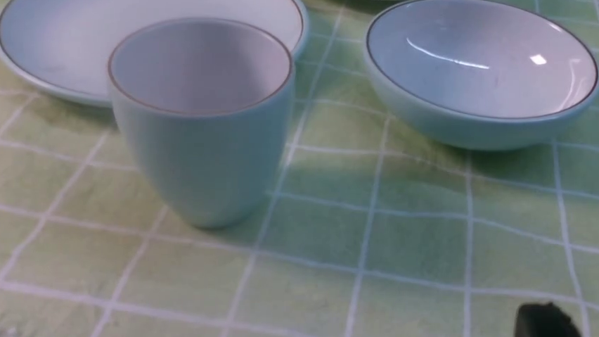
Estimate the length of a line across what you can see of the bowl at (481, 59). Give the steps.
True span ≈ 12.1 cm
Edges: (363, 53), (596, 97)
Span in pixels = sqrt((596 - 363)^2 + (97 - 53)^2) = 237 px
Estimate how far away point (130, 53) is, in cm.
26.0
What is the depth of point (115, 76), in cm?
24.6
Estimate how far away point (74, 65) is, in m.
0.360
